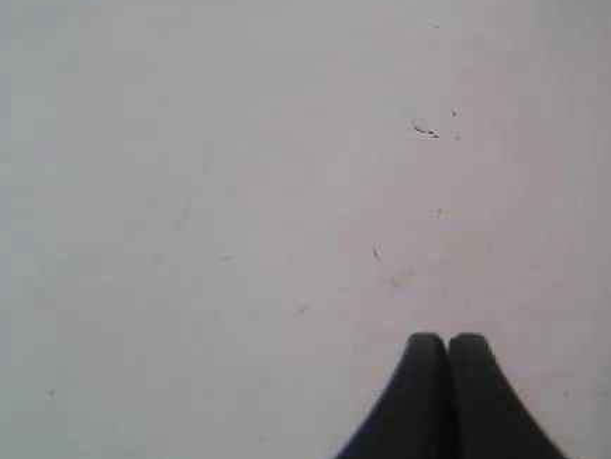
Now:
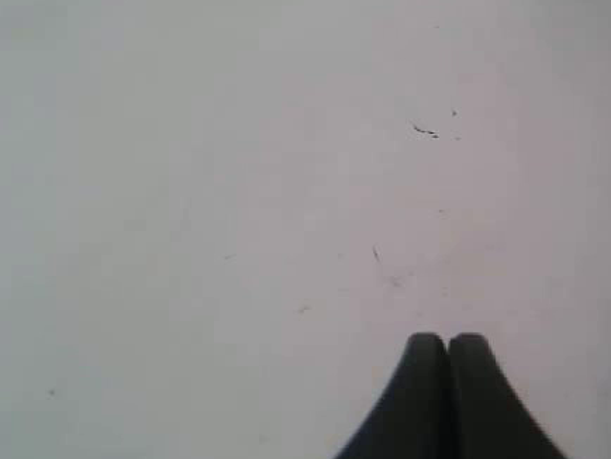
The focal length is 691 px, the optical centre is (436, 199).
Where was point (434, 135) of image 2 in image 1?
[434, 135]
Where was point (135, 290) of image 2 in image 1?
[135, 290]
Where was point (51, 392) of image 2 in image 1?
[50, 392]
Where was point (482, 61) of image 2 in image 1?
[482, 61]
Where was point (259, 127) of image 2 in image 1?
[259, 127]
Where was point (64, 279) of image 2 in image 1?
[63, 279]
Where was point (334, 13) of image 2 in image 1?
[334, 13]
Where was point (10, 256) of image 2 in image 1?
[10, 256]
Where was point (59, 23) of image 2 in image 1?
[60, 23]
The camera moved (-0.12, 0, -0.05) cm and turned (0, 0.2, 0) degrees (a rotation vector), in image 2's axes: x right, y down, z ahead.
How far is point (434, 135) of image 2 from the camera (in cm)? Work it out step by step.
Same point in image 1: (434, 135)
Lens distortion: small
With the camera's turn undone = (434, 135) rotated by (0, -0.2, 0) degrees = (432, 135)
Disparity in x = 432 - 434 = -2 px, too small to triangulate
Estimated depth: about 30.9 cm
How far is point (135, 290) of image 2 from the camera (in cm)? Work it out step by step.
Same point in image 1: (135, 290)
Lens distortion: small
With the camera's turn undone = (135, 290) rotated by (0, -0.2, 0) degrees = (132, 290)
Disparity in x = 132 - 135 = -3 px, too small to triangulate
Estimated depth: about 27.4 cm
